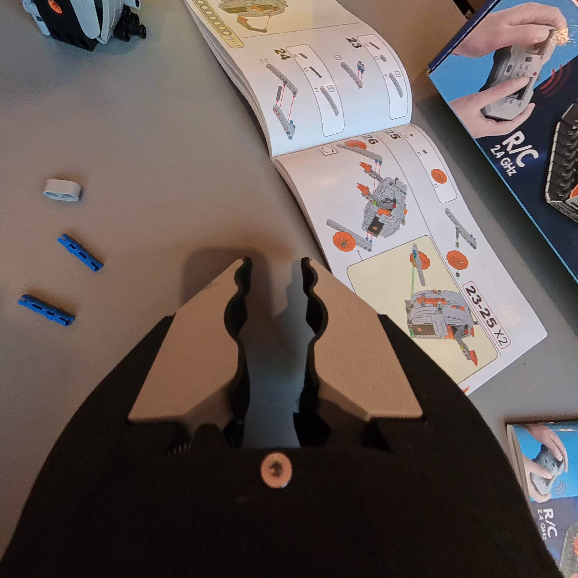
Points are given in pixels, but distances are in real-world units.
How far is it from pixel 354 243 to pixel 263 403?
0.107 metres

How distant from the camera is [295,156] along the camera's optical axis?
0.574 ft

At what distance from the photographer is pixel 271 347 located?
0.146 meters

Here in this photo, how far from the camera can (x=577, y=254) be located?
17.5cm

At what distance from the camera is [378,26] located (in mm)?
243

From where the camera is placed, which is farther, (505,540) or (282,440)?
(282,440)

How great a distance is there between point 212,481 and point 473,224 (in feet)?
0.749

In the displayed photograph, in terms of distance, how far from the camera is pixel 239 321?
0.350 ft

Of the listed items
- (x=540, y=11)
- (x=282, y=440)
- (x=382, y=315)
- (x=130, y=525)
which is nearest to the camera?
(x=130, y=525)

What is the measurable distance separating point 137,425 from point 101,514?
18mm

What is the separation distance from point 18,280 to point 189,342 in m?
0.111

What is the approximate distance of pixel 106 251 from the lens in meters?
0.139

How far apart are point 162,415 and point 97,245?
0.117 meters

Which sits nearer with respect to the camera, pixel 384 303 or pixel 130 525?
pixel 130 525

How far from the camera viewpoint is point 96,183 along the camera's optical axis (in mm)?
147

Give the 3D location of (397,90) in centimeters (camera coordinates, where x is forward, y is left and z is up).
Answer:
(19.9, -8.0, 14.8)

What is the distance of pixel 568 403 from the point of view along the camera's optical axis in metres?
0.179

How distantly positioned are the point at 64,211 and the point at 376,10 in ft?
1.043

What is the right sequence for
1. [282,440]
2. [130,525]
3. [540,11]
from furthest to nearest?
[540,11] → [282,440] → [130,525]

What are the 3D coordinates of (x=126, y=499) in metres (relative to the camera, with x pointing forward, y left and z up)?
(0.046, 0.028, -0.036)

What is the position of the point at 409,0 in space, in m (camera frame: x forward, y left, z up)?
(0.265, -0.120, 0.288)

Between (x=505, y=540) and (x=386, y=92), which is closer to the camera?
(x=505, y=540)

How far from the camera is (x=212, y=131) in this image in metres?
0.173
